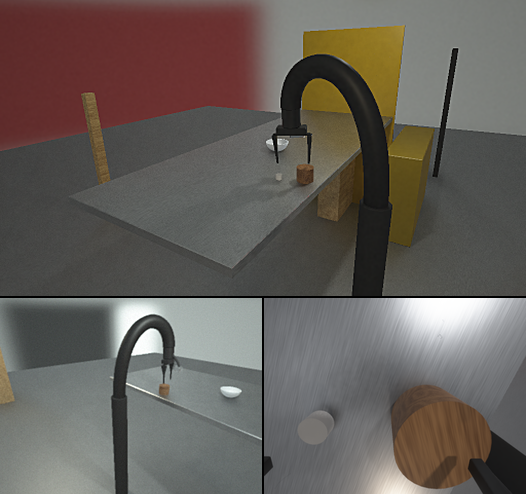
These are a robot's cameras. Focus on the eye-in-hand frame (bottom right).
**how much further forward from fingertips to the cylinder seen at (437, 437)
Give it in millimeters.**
14

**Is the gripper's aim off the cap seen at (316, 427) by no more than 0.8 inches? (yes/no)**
No

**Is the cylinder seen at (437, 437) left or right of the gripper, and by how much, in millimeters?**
right by 39

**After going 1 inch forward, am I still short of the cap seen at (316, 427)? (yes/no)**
Yes

